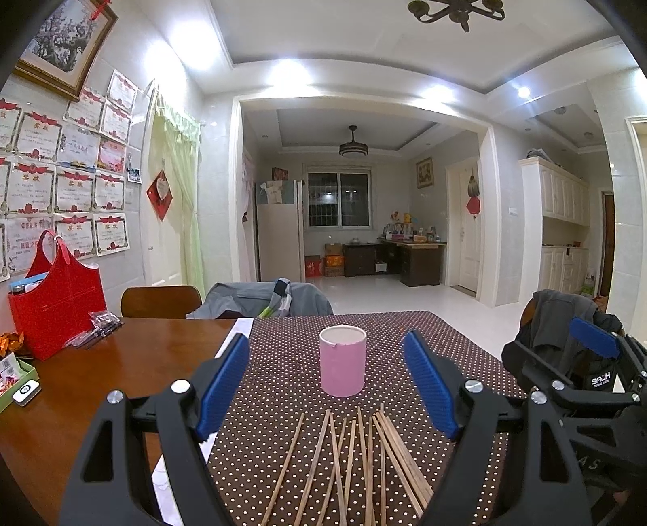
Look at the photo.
camera proximity the surface at (224,216) vs the surface at (417,465): The surface at (417,465)
farthest of the surface at (442,162) and the surface at (232,226): The surface at (442,162)
measured depth of the surface at (445,95): 204 cm
the surface at (189,396) z-depth: 7 cm
the surface at (315,192) camera distance: 488 cm
spatial distance the surface at (445,95) to the surface at (442,162): 175 cm
